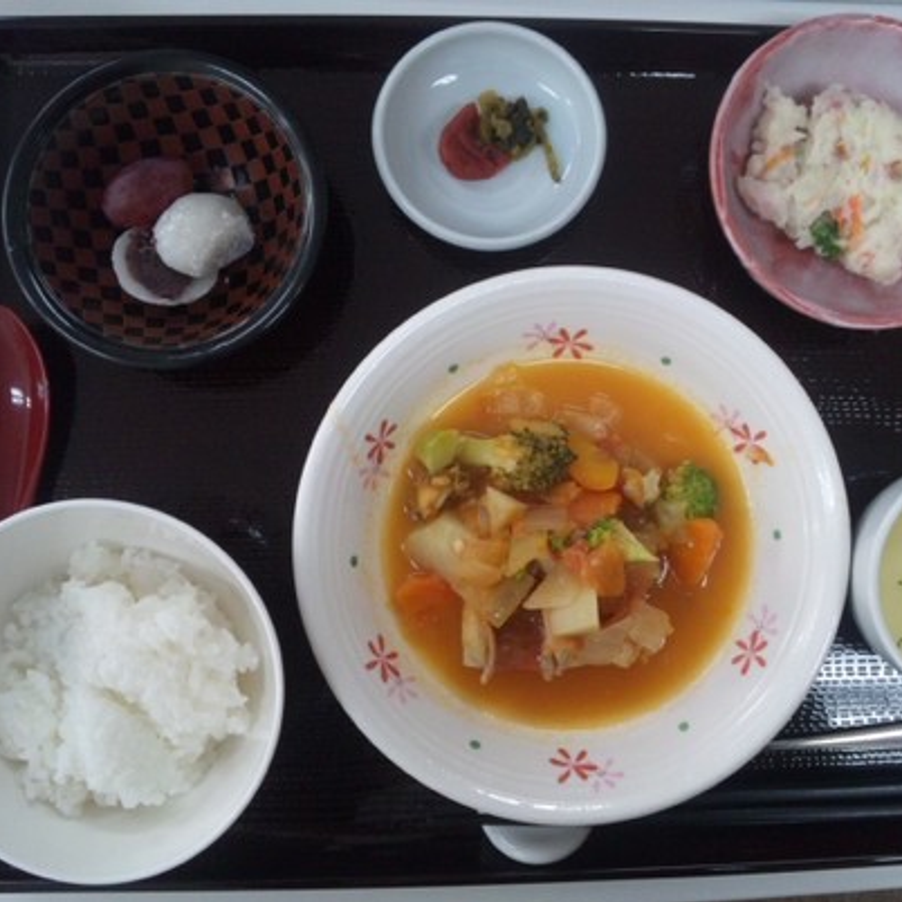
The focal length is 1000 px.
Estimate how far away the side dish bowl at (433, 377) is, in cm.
39.0
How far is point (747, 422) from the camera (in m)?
0.364
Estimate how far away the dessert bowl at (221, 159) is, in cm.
38.0
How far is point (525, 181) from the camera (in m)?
0.388
